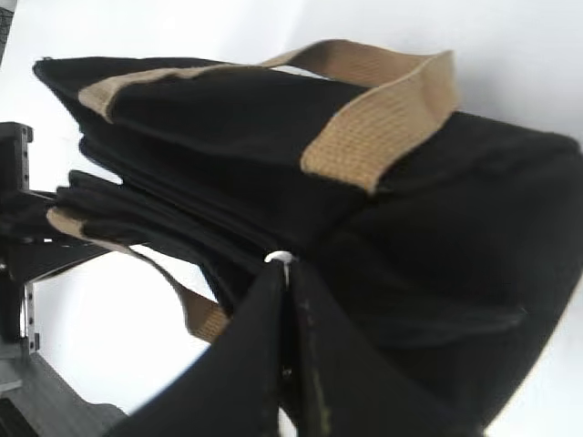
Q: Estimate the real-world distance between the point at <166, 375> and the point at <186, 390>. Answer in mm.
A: Somewhere around 387 mm.
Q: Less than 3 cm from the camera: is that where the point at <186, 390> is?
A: Nope
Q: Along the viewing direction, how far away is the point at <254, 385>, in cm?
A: Looks like 6.7 cm.
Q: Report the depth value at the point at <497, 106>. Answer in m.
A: Roughly 0.261 m.
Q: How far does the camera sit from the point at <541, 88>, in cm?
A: It's roughly 24.9 cm from the lens.
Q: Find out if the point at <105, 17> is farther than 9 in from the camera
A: Yep
